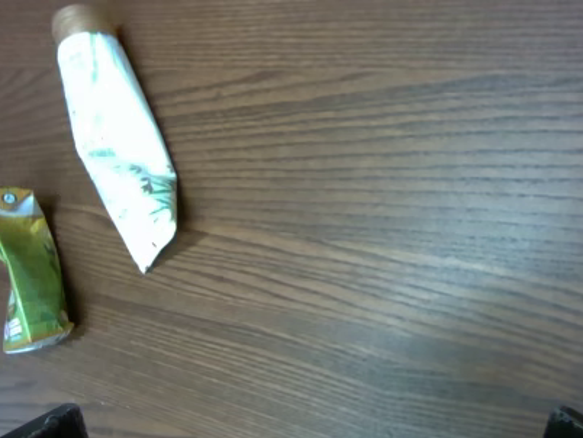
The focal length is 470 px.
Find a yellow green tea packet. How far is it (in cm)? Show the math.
Location: (7, 218)
Opposite edges: (2, 187), (41, 347)
Size in the image = √((41 − 2)² + (347 − 187)²) = 165 px
Actual size ≈ 13.4 cm
Distance = focal length × actual size / size in the image = 470 × 13.4 / 165 = 38.2 cm
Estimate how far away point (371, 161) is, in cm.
32.3
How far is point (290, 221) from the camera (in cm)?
34.2
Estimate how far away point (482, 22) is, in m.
0.301
